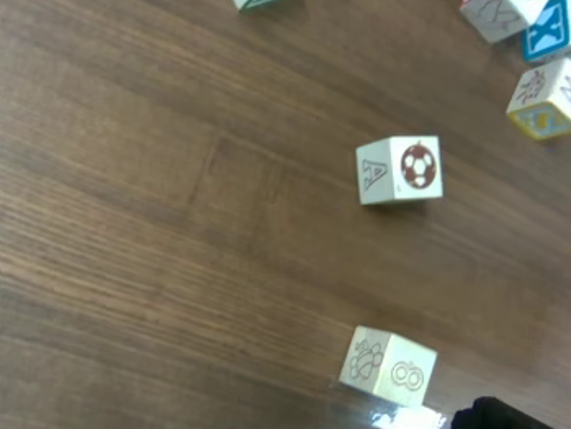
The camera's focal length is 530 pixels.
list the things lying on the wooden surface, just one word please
blocks

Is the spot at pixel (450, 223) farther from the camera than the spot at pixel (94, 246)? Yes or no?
Yes.

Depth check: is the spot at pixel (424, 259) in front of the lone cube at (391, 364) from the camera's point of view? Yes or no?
No.

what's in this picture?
several toy cubes with printed letters, numbers and pictures are scattered on a brown wood-grain surface, with a bit of something black at the bottom edge.

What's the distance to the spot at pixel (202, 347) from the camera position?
9.6 inches.

